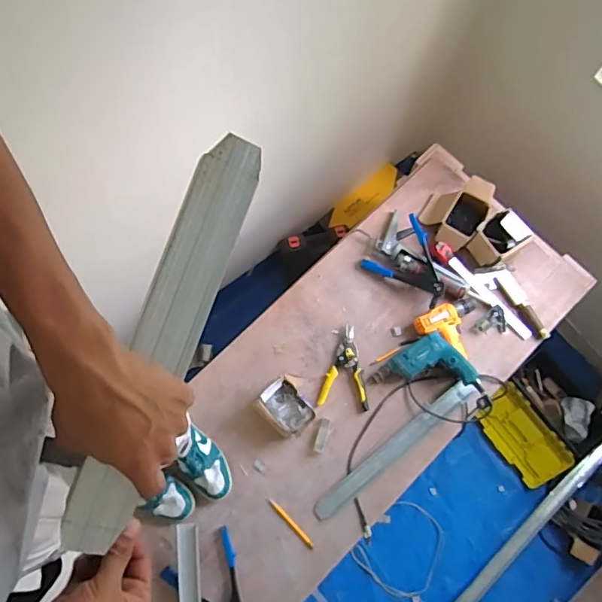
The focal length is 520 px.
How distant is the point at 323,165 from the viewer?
6.380ft

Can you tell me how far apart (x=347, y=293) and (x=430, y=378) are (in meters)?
0.33

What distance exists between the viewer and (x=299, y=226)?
2.12m

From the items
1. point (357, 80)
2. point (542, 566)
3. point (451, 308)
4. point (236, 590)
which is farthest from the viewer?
point (542, 566)

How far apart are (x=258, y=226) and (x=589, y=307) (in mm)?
1369

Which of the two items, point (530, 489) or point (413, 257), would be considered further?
point (530, 489)

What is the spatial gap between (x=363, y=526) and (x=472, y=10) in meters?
1.48

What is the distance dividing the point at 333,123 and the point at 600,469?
169.0cm

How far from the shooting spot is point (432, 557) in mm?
2020

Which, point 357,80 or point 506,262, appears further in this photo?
point 357,80

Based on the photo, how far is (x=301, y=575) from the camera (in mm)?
1312

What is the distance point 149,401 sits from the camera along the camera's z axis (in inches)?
14.94

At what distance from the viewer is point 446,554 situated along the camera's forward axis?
6.647 ft

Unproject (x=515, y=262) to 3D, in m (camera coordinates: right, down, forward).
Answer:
(0.644, -0.116, 1.568)

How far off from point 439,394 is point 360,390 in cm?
21.6

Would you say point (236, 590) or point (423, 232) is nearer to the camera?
point (236, 590)

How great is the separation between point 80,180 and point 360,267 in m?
0.98

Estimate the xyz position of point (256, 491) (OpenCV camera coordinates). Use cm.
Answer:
(-11.6, 49.9, 137.3)

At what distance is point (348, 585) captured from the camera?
6.570 ft

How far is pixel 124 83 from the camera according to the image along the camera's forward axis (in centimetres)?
160.9

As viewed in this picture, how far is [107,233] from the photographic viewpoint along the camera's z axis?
157.5cm

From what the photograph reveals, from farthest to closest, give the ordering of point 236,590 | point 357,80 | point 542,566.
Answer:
point 542,566 > point 357,80 > point 236,590

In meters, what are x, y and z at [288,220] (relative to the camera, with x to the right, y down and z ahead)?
(-0.049, -0.320, 2.069)
